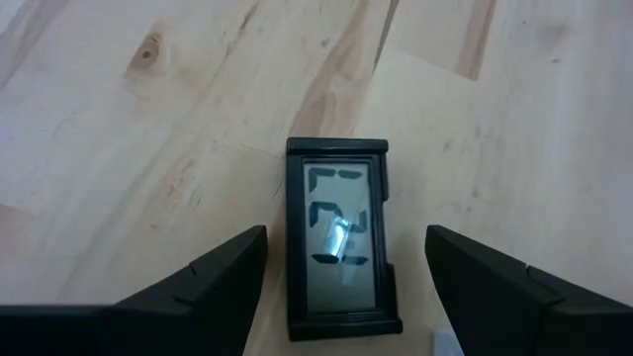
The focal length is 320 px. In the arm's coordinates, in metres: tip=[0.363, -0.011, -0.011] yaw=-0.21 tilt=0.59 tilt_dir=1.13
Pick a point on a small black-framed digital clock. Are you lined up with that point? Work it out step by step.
Small black-framed digital clock: at (341, 278)
Spot straight below the gripper: (348, 236)
Error right in the image ≈ -0.003 m
Error up in the image ≈ -0.013 m
Image right, in the arm's axes = (cos(yaw), sin(yaw)) = (cos(-0.21), sin(-0.21)) = (0.978, -0.208)
Image up, in the arm's axes = (-sin(yaw), cos(yaw)) = (0.208, 0.978)
Move = error right * image right + error up * image up = -0.003 * (0.978, -0.208) + (-0.013) * (0.208, 0.978) = (-0.006, -0.012) m
Goal = tip + move = (0.363, -0.011) + (-0.006, -0.012) = (0.357, -0.023) m
Length of the move = sqrt((-0.006)^2 + (-0.012)^2) = 0.013 m
Lined up (within 0.02 m)? 0.013 < 0.02, so yes
